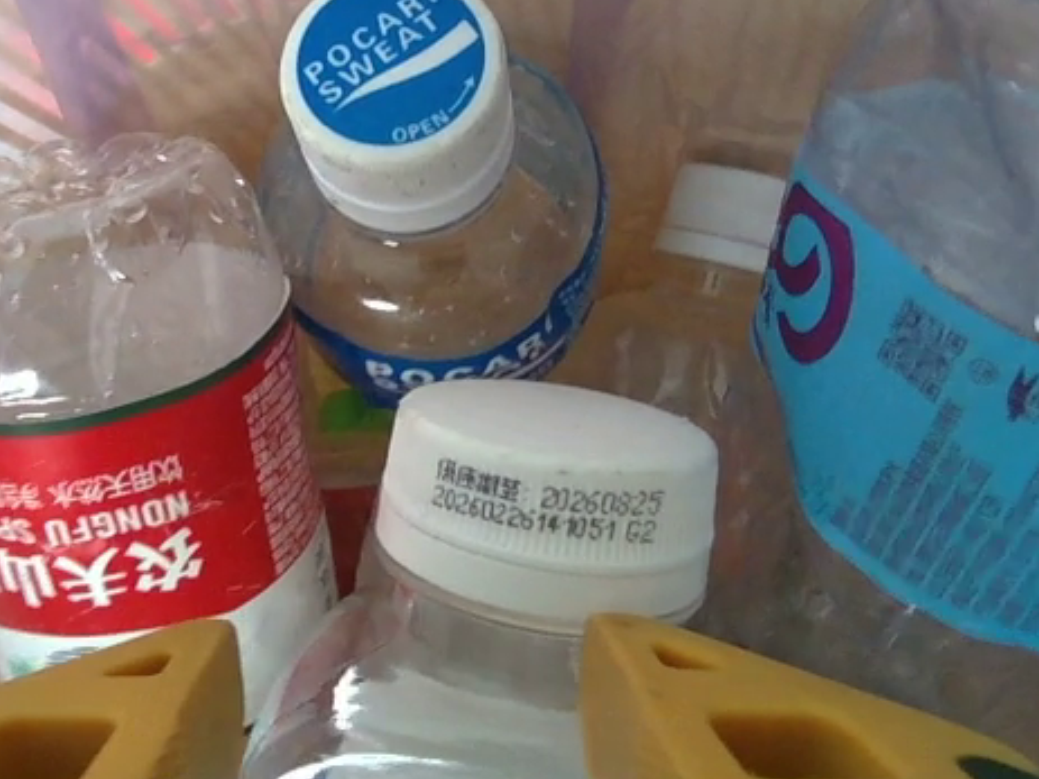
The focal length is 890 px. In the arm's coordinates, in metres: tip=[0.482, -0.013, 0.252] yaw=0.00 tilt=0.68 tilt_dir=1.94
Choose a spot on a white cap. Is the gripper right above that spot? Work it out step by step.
White cap: at (548, 499)
Spot straight below the gripper: (421, 654)
Error right in the picture ≈ 0.015 m
Error up in the picture ≈ 0.017 m
Picture right, in the arm's axes = (cos(yaw), sin(yaw)) = (cos(0.00), sin(0.00)) = (1.000, 0.000)
Picture up, in the arm's axes = (-sin(yaw), cos(yaw)) = (0.000, 1.000)
Move = error right × picture right + error up × picture up = 0.015 × (1.000, 0.000) + 0.017 × (0.000, 1.000) = (0.015, 0.017) m
Target = tip + move = (0.482, -0.013) + (0.015, 0.017) = (0.497, 0.004) m
Length of the move = √(0.015² + 0.017²) = 0.023 m
Lined up (within 0.02 m)? 0.023 ≥ 0.02, so no
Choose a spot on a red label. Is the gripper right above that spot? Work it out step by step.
Red label: at (111, 503)
Spot straight below the gripper: (421, 654)
Error right in the picture ≈ -0.049 m
Error up in the picture ≈ 0.017 m
Picture right, in the arm's axes = (cos(yaw), sin(yaw)) = (cos(0.00), sin(0.00)) = (1.000, 0.000)
Picture up, in the arm's axes = (-sin(yaw), cos(yaw)) = (0.000, 1.000)
Move = error right × picture right + error up × picture up = -0.049 × (1.000, 0.000) + 0.017 × (0.000, 1.000) = (-0.049, 0.017) m
Target = tip + move = (0.482, -0.013) + (-0.049, 0.017) = (0.433, 0.004) m
Length of the move = √((-0.049)² + 0.017²) = 0.052 m
Lined up (within 0.02 m)? 0.052 ≥ 0.02, so no
